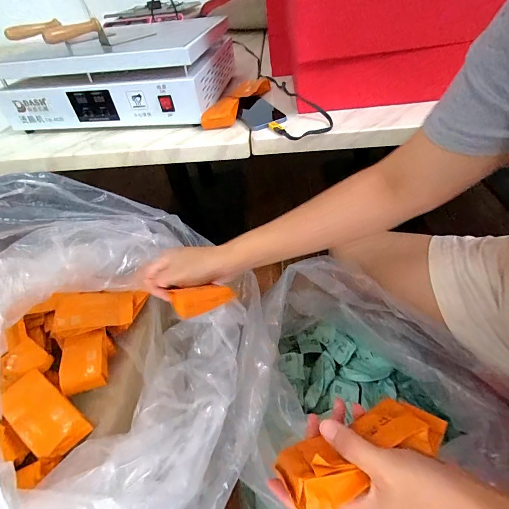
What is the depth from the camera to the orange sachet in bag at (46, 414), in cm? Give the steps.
Opposite edges: (11, 384), (70, 450)
Physical size parallel to the image plane ~ 11.5 cm
Size in the image = sqrt((70 - 11)**2 + (450 - 384)**2) = 89 px
Focal length ~ 310 px
Distance = focal length * physical size / size in the image = 310 * 11.5 / 89 = 40.1 cm
